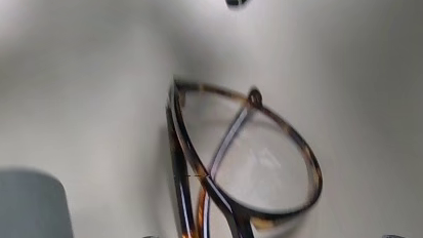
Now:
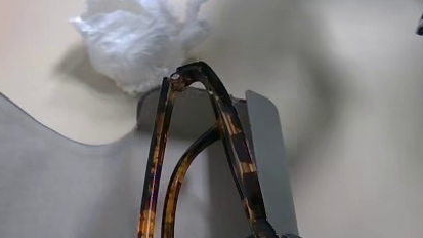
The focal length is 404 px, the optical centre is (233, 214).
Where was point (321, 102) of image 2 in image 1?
[169, 111]
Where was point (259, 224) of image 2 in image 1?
on the gripper
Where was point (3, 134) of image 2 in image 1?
out of view
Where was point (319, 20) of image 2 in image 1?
out of view
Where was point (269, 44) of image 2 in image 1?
[93, 42]
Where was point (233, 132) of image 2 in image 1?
moved
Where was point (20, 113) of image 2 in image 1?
out of view
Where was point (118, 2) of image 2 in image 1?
out of view
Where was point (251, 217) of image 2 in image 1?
on the gripper
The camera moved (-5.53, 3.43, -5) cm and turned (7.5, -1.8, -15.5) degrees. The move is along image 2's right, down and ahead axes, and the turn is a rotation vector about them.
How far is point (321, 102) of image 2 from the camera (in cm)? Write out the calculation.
Same point in image 1: (169, 111)
Lens distortion: small
With the camera's turn undone = (169, 111) rotated by (-7.5, 1.8, 15.5) degrees = (205, 154)
Disparity in x = 205 - 321 = -116 px
Pixels from centre = 205 - 233 = -28 px
Depth = (focal length * move right - pixels from centre * move ahead) / disparity = (404 * (-5.53) - (-28) * (-5)) / (-116) = (-2234.12 - 140) / (-116) = -2374.12 / (-116) = 20.5 cm
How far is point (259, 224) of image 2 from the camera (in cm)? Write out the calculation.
Same point in image 1: it moves with the camera, so can't triangulate
Depth: about 9.3 cm
